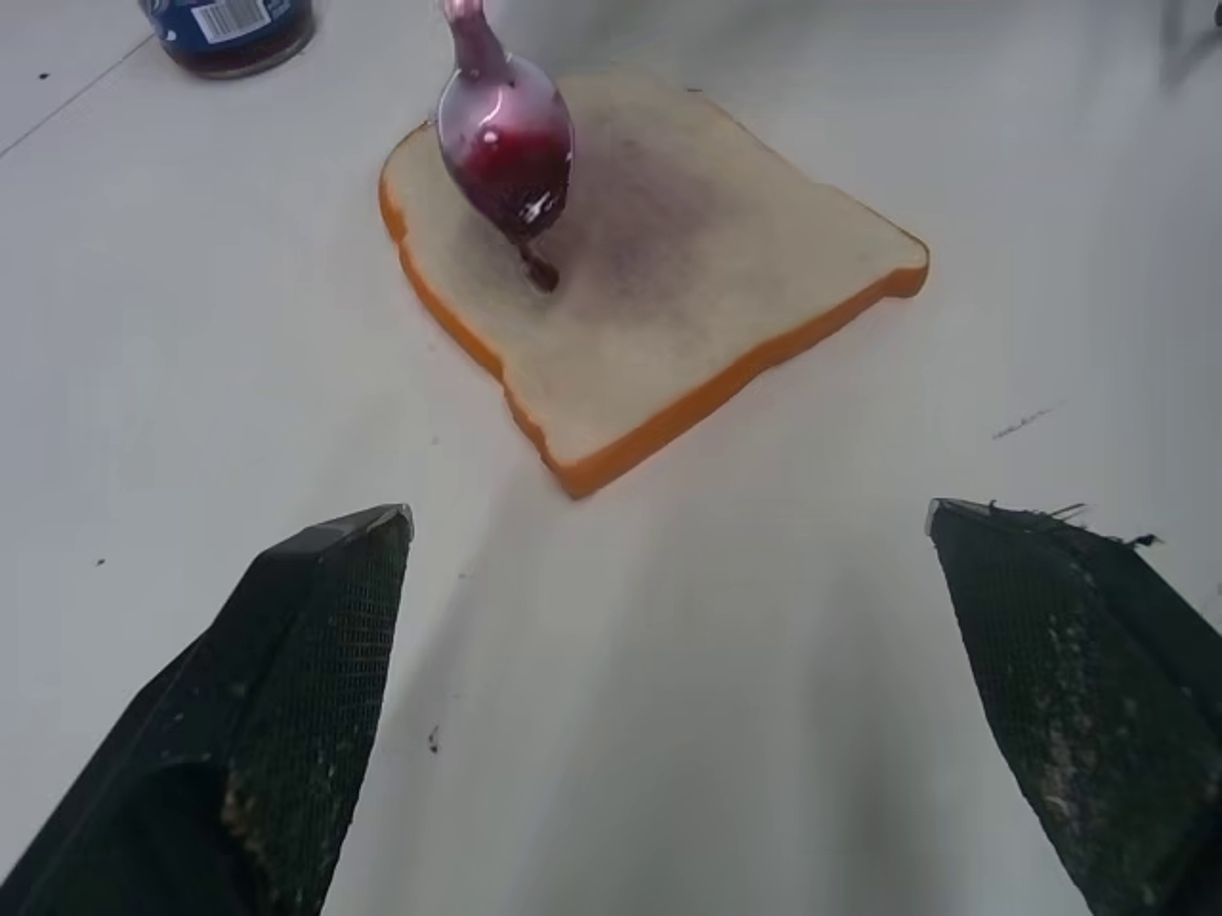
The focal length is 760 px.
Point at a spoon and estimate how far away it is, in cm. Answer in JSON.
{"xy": [503, 115], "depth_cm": 15.2}
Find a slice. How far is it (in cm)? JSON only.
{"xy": [707, 262], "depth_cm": 19.7}
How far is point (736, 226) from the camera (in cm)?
20.3
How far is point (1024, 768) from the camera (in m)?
0.079
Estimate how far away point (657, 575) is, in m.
0.162
